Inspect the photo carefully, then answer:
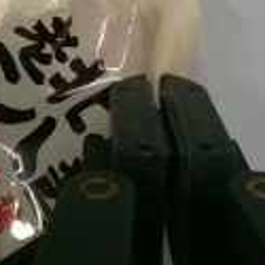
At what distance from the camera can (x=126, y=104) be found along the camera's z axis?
0.291 feet

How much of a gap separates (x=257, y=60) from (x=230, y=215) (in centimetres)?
7.1

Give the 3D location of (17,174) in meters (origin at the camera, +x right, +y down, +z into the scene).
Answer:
(-0.027, 0.010, 0.108)

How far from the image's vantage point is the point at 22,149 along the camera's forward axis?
111mm

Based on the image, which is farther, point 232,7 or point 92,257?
point 232,7

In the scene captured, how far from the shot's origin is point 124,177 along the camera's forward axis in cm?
7.4

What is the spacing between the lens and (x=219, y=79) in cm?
12.9

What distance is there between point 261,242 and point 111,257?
0.02 m

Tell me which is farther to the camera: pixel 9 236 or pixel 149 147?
pixel 9 236

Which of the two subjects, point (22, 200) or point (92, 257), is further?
point (22, 200)

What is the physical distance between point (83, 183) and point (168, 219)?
0.02 m

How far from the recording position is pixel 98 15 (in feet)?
0.42

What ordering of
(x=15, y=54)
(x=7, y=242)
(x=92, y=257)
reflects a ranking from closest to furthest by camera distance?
1. (x=92, y=257)
2. (x=7, y=242)
3. (x=15, y=54)

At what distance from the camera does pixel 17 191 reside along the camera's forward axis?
10.7 cm

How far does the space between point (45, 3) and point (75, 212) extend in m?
0.09

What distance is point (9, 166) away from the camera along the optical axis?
109 mm

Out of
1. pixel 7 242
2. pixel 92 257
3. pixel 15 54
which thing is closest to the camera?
pixel 92 257

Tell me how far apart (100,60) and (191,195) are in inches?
2.19

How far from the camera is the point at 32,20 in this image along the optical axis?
132mm

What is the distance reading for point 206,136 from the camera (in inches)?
3.12

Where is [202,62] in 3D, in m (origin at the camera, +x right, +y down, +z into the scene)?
(0.020, -0.020, 0.131)

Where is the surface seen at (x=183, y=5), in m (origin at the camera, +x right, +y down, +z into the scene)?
(0.012, -0.029, 0.103)

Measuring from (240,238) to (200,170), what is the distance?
0.01 metres
